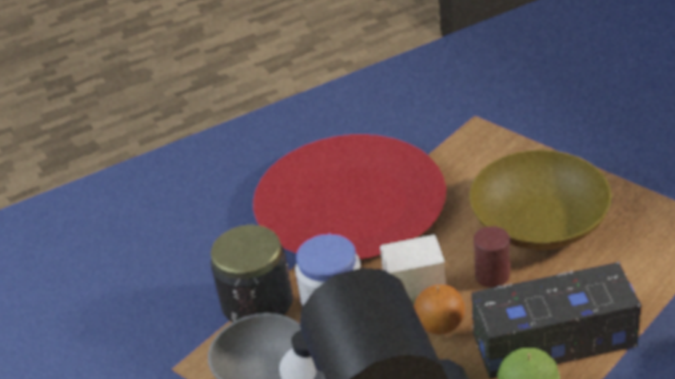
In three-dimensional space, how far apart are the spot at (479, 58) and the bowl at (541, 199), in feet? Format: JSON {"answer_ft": 1.2}
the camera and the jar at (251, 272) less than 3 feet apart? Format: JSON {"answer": false}
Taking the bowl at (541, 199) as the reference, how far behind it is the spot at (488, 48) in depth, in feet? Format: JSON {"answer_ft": 1.0}
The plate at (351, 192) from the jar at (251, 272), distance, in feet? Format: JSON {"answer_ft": 0.9}
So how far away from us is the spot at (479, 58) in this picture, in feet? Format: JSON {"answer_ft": 6.0}
